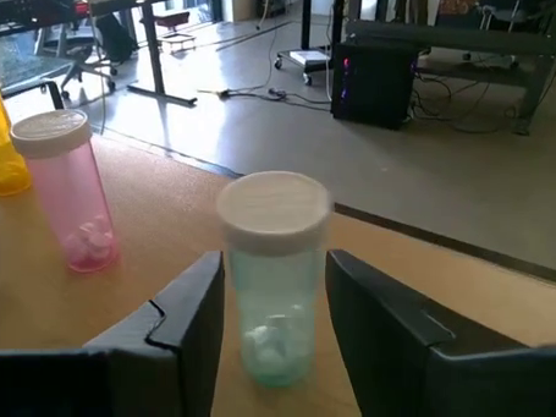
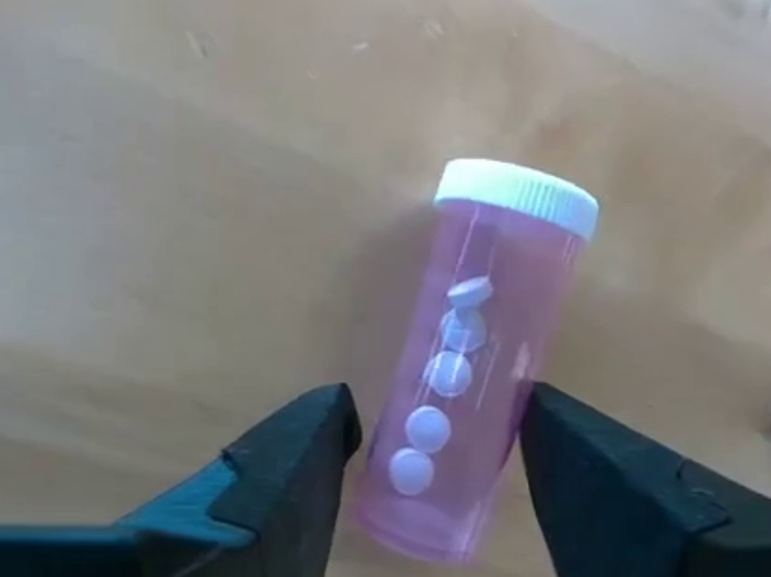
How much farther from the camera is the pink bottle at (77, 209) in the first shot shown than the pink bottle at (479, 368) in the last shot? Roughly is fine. 0.07 metres
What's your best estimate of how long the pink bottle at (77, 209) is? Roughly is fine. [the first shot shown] 0.07 metres
